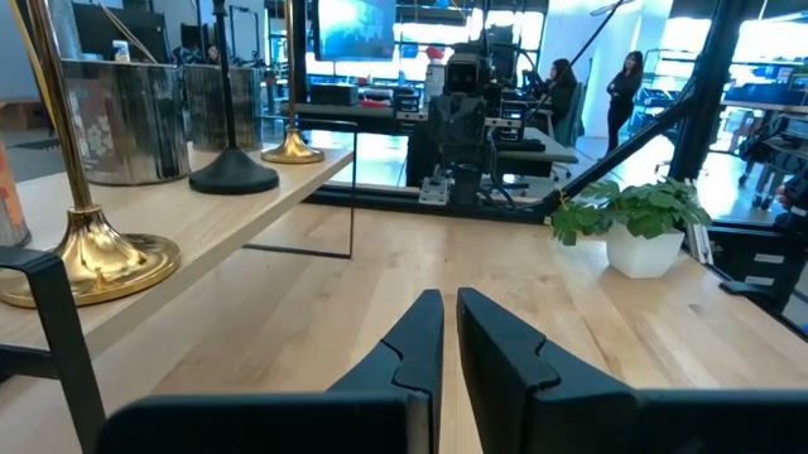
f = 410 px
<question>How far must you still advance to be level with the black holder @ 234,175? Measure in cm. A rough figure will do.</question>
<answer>21cm</answer>
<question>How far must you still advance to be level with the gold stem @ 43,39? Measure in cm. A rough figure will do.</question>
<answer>7cm</answer>
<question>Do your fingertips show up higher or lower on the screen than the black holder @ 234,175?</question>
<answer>Lower</answer>
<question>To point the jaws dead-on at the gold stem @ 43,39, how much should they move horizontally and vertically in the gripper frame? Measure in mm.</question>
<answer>Left 144mm, up 71mm</answer>
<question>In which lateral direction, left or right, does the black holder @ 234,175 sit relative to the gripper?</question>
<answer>Left</answer>
